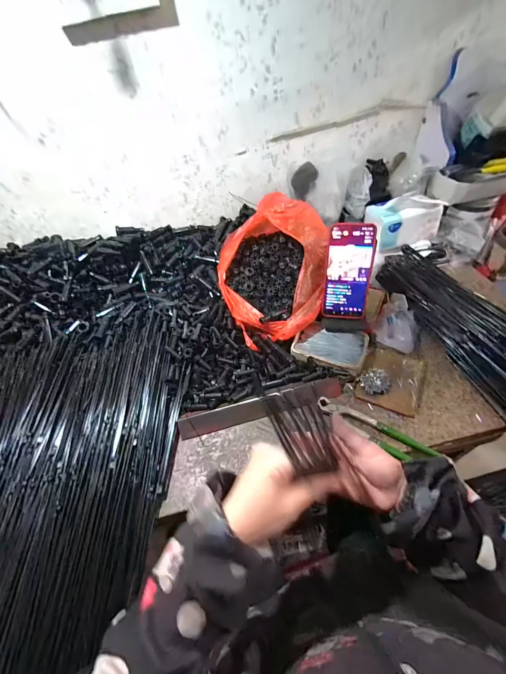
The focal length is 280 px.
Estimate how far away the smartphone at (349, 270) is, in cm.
49.5
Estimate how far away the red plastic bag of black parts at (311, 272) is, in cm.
55.3
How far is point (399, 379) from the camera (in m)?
0.49
